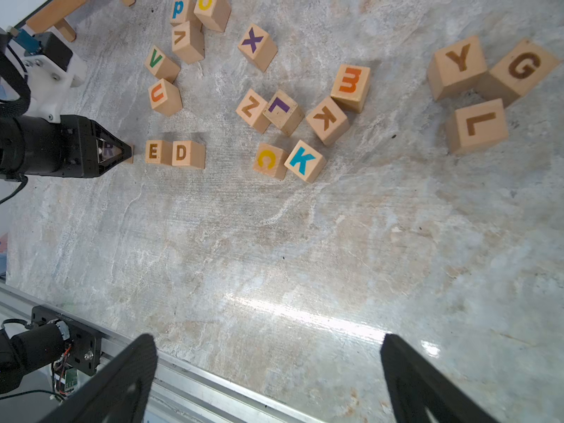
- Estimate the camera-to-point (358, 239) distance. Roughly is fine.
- approximately 25 cm
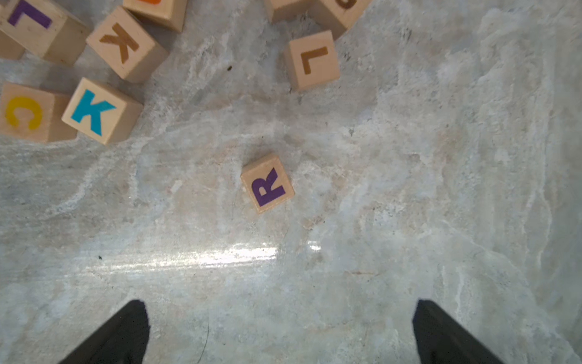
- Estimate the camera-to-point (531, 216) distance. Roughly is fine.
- approximately 27 cm
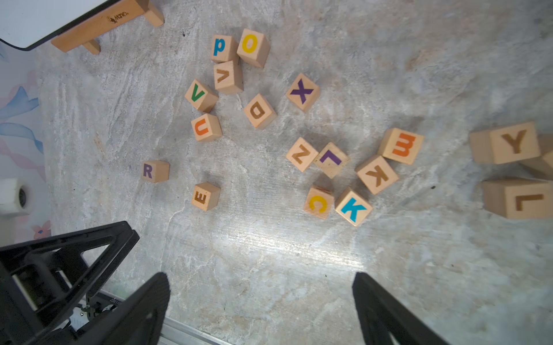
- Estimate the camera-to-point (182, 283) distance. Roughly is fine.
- approximately 36 cm
